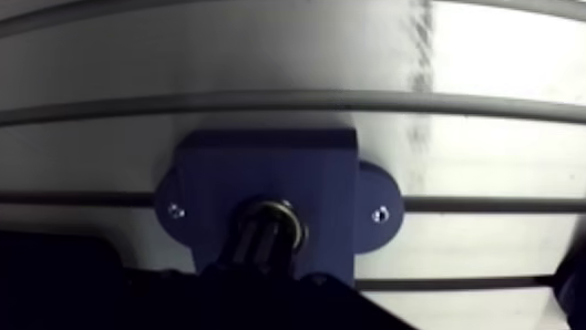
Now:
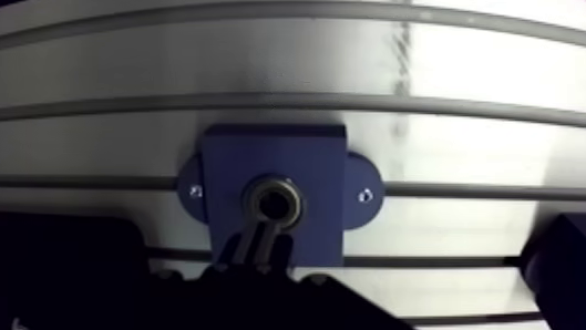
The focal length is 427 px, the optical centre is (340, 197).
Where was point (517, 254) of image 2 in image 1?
[552, 273]
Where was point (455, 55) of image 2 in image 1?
[489, 43]
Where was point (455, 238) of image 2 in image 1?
[483, 258]
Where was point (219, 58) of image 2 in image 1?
[196, 50]
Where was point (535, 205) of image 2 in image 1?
[575, 219]
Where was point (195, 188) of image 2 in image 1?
[175, 207]
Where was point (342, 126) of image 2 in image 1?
[352, 131]
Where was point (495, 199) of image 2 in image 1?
[531, 214]
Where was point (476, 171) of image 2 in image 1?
[511, 181]
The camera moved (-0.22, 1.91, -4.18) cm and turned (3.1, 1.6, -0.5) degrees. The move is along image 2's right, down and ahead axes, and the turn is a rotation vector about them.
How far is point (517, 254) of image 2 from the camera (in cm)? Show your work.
Match in image 1: (552, 273)
Lens distortion: too large to triangulate
Estimated depth ≈ 26.5 cm
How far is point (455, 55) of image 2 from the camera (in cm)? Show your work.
Match in image 1: (489, 43)
Lens distortion: too large to triangulate
Estimated depth ≈ 21.3 cm
